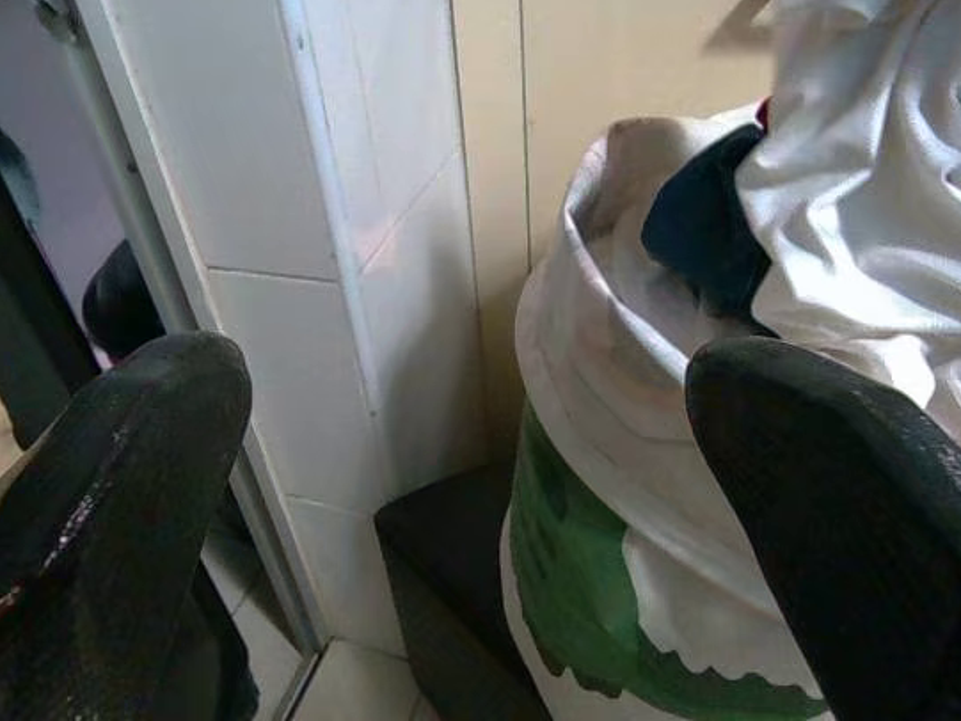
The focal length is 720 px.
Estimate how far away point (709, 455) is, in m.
0.10
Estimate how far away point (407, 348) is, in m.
0.65
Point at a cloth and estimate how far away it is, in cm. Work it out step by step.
Position in the image: (695, 233)
Endpoints: (701, 153), (707, 308)
Apparent size = sqrt((707 - 701)^2 + (308 - 153)^2) = 155 px
True size: about 8.6 cm
Depth = focal length * true size / apparent size = 720 * 8.6 / 155 = 39.9 cm
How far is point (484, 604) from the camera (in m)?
0.56
